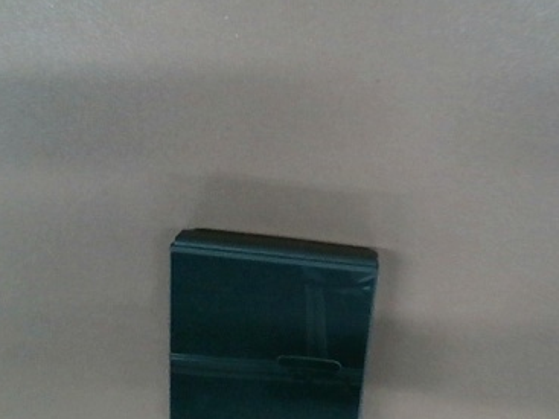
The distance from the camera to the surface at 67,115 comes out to 21.2 centimetres.
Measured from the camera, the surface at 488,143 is 19.1 centimetres away.
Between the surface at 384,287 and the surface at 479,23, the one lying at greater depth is the surface at 384,287.
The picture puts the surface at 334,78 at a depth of 19.4 centimetres.
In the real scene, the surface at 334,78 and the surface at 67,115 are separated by 9.4 centimetres, point to point.
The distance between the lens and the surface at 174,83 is 20.3 centimetres.
